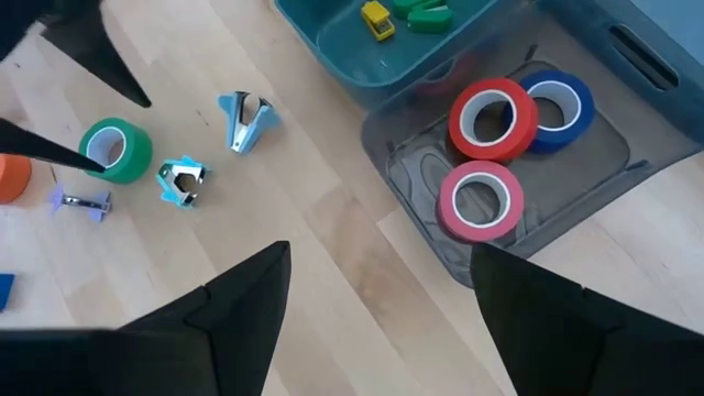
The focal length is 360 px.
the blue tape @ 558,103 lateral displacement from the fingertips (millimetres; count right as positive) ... 159
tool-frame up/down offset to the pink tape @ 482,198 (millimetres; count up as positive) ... -51
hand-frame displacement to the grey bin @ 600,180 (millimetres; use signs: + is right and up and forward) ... [187, -32, 174]
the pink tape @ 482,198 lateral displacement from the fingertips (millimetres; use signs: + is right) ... 98
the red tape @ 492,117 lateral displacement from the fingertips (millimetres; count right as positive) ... 108
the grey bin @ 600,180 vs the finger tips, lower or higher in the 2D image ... higher
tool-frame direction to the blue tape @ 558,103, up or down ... up
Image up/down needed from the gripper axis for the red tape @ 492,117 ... up
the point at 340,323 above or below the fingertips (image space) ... below
